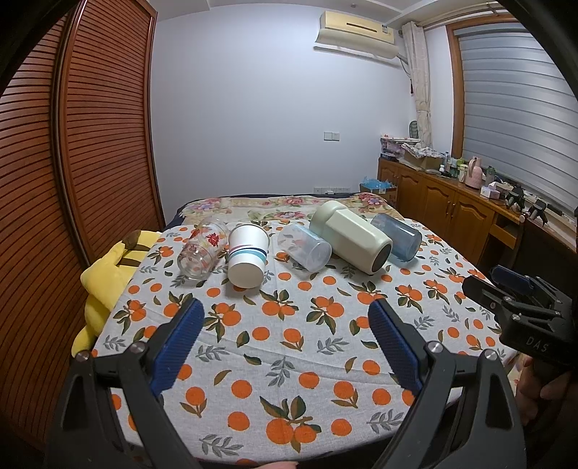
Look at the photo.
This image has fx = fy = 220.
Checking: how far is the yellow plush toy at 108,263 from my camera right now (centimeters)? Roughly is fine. 44 cm.
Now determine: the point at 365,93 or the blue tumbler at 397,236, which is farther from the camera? The point at 365,93.
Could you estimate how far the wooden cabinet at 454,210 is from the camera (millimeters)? 1290 mm.
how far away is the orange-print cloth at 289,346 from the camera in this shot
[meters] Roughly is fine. 0.23 m.
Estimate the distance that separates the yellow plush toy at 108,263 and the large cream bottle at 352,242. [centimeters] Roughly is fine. 58 cm.
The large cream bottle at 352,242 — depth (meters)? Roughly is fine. 0.34 m.
